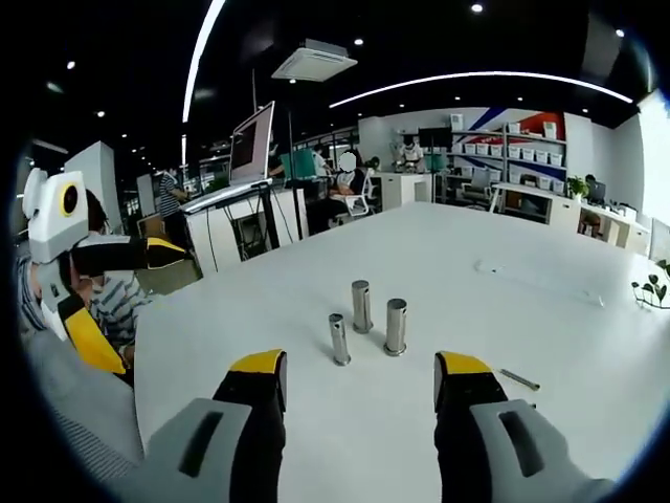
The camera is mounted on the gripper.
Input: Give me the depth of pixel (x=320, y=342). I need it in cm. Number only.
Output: 25.0
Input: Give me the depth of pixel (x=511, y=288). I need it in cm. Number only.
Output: 30.1
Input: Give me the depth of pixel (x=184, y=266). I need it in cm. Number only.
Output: 240.8
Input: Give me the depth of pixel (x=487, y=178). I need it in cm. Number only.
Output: 386.6
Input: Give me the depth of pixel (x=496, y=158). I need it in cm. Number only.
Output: 362.7
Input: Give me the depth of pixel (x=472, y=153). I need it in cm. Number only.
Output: 402.8
